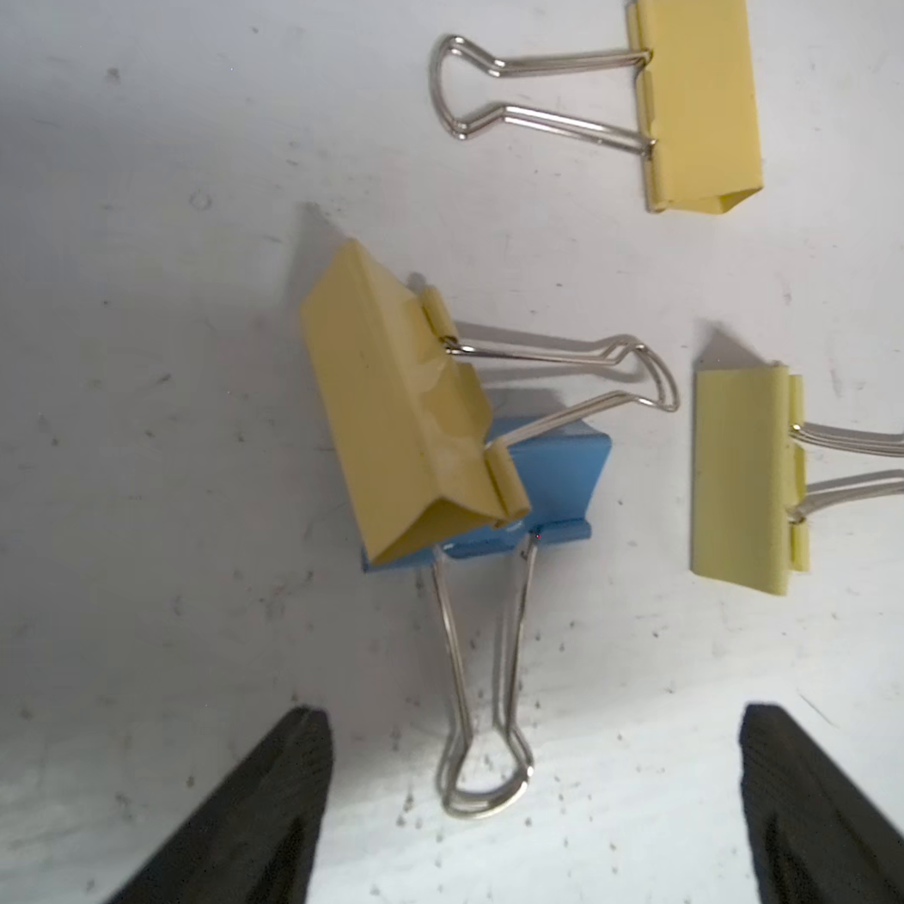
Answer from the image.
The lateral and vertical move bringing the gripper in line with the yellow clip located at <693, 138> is 1.5 inches to the right and 3.0 inches up.
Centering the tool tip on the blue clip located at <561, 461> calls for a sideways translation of 0.2 inches to the right.
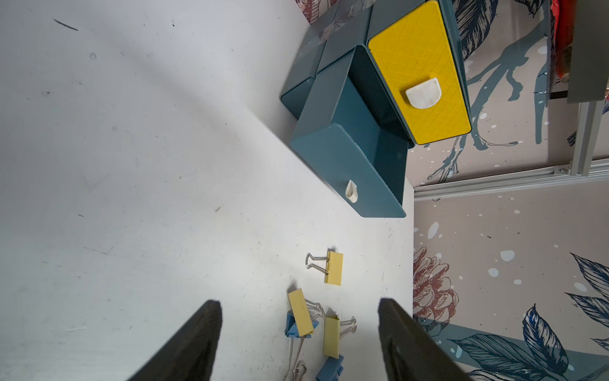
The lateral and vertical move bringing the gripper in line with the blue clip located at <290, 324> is 0.5 inches to the left and 8.2 inches down.
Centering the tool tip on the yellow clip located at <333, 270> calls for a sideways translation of 2.2 inches to the right.
